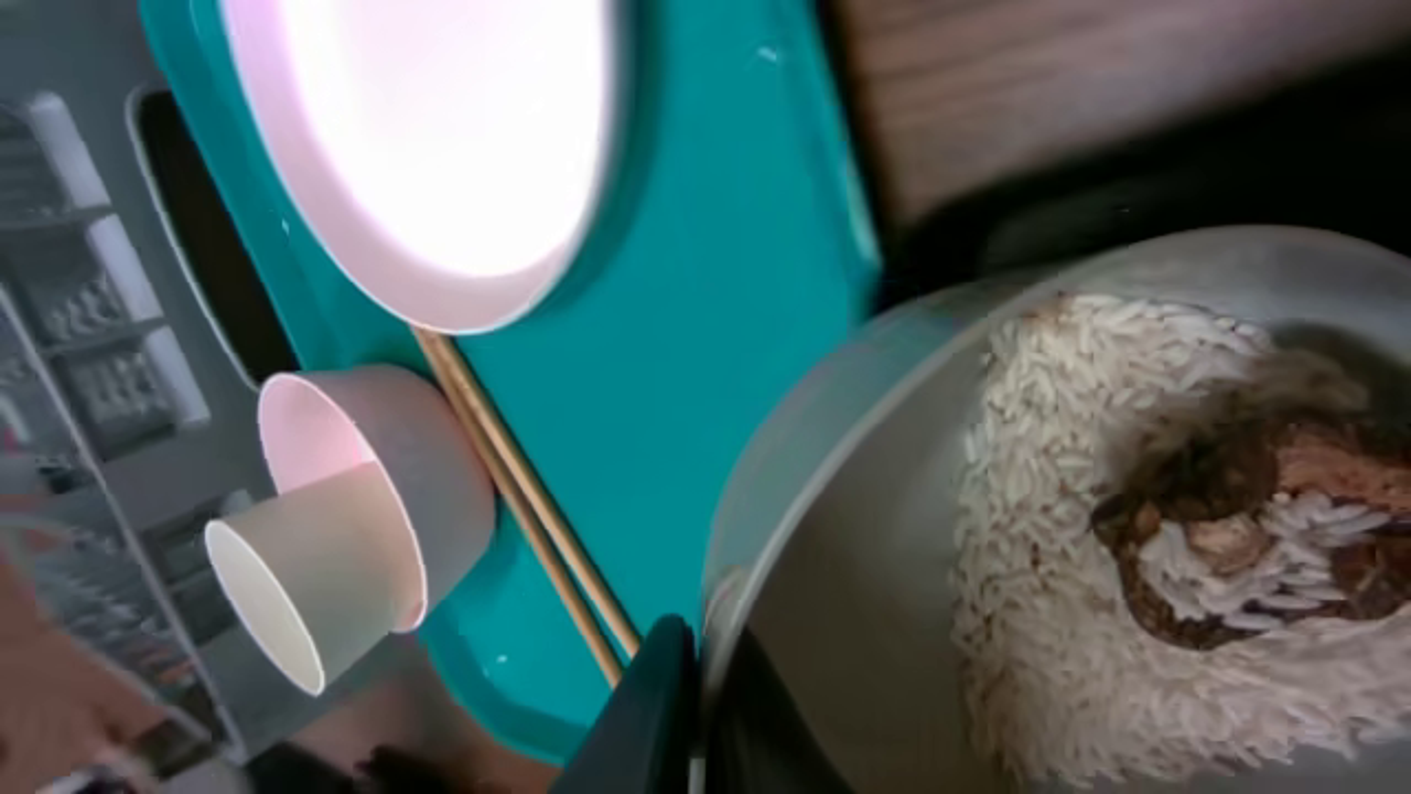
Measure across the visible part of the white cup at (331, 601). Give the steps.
Actual span: about 6.8 cm
Edges: (290, 493), (354, 662)
Span in the image = sqrt((354 - 290)^2 + (662 - 493)^2) = 181 px
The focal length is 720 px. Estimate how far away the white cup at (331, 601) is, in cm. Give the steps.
Depth = focal length * actual span / span in the image = 720 * 6.8 / 181 = 27.0 cm
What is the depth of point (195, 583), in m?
0.336
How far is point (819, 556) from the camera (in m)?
0.116
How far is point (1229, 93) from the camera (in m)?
0.130
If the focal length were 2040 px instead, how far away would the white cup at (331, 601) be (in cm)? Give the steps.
Depth = focal length * actual span / span in the image = 2040 * 6.8 / 181 = 76.6 cm
